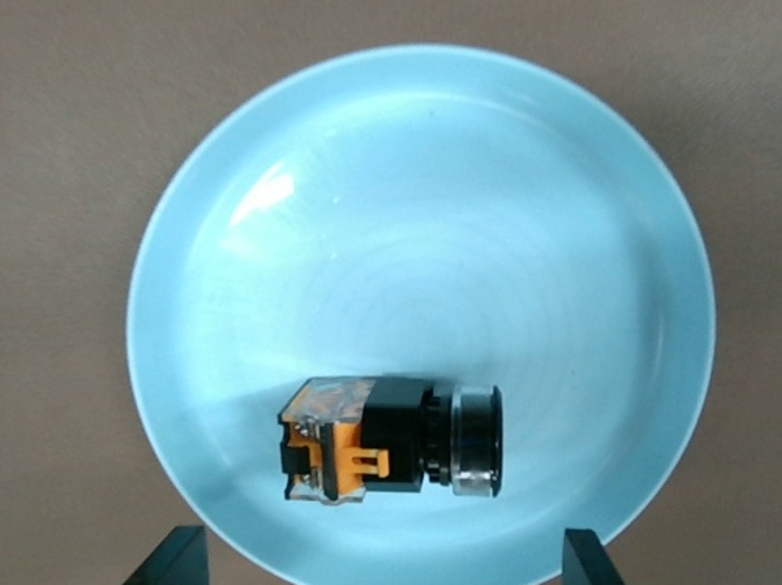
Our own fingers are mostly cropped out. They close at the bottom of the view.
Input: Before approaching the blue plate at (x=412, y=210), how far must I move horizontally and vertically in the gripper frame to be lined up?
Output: Right 1 cm and up 10 cm
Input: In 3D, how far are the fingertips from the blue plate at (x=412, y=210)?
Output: Approx. 10 cm
